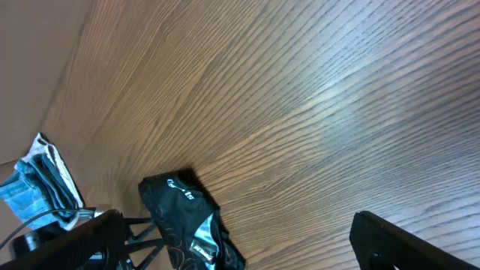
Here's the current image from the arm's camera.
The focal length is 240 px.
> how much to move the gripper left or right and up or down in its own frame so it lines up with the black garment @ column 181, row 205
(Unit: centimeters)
left 10.1 cm, down 21.8 cm
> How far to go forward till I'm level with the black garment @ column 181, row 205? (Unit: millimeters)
262 mm
